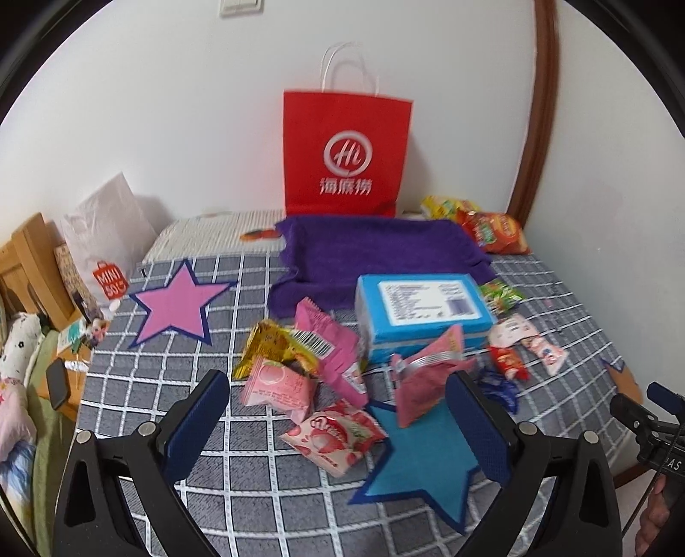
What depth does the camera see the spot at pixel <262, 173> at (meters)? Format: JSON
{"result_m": 0.518}
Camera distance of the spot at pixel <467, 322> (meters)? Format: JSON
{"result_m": 0.261}
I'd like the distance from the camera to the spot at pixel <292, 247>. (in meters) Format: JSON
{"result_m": 0.381}
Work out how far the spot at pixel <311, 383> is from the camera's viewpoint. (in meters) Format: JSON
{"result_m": 0.244}
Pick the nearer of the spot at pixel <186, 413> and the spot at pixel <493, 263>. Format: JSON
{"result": "spot at pixel <186, 413>"}
